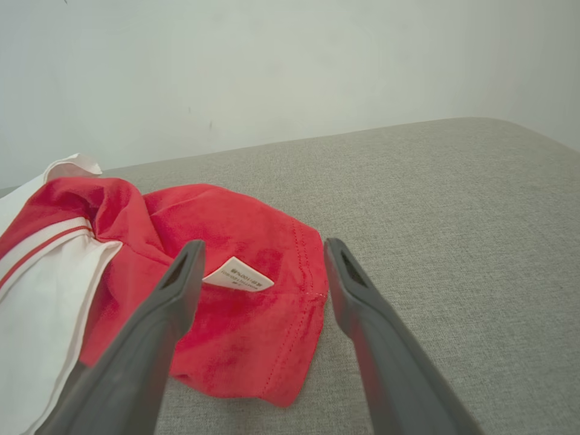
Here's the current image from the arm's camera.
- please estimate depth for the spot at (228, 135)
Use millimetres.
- Approx. 611 millimetres.
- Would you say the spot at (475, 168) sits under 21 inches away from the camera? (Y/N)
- Y.
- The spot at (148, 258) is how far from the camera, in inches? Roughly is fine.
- Approx. 7 inches.
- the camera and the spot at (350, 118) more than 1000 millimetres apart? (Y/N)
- N.
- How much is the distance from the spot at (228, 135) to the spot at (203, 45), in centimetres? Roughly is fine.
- Approx. 16 centimetres.
